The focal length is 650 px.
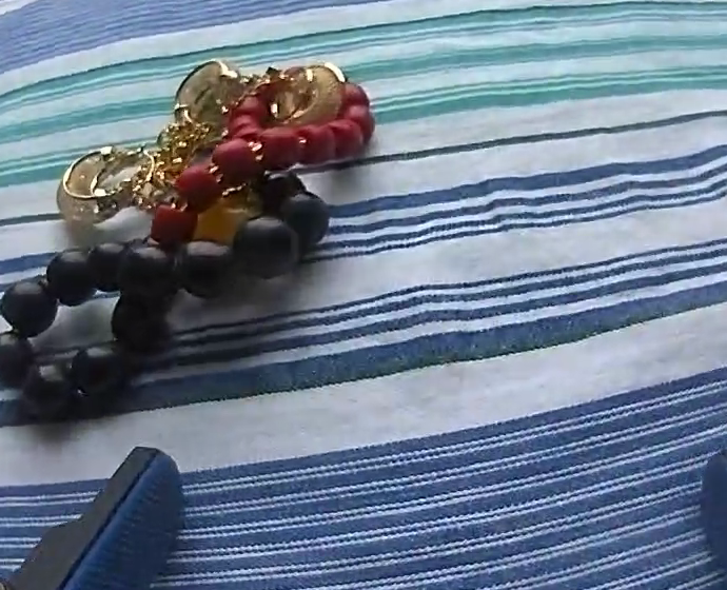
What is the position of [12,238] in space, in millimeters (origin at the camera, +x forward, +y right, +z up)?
(158, -96, 14)

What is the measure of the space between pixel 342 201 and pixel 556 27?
0.316ft

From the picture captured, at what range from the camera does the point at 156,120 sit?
180mm

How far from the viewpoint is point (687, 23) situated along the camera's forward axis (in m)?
0.18

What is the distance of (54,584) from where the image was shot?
0.07 metres

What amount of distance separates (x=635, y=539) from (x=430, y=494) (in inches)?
1.49

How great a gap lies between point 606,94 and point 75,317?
15.0cm

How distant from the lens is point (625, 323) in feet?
0.41

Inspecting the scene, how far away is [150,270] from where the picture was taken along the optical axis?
0.13 m

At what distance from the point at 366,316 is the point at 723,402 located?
7.5 cm

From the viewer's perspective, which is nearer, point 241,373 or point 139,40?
point 241,373

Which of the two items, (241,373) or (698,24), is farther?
(698,24)

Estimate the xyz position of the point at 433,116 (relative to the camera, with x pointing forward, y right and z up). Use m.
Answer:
(0.167, 0.018, 0.047)

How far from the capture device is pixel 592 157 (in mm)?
154

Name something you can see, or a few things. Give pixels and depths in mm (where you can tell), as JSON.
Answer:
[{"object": "striped cloth", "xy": [550, 314], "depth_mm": 130}, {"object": "red bead bracelet", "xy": [273, 148]}, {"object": "chain", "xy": [106, 184]}, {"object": "black bead bracelet", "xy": [126, 294]}]

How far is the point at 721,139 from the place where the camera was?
0.15 meters

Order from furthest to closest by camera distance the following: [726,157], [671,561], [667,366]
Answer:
[726,157] > [667,366] > [671,561]

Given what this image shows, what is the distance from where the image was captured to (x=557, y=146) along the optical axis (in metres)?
0.16
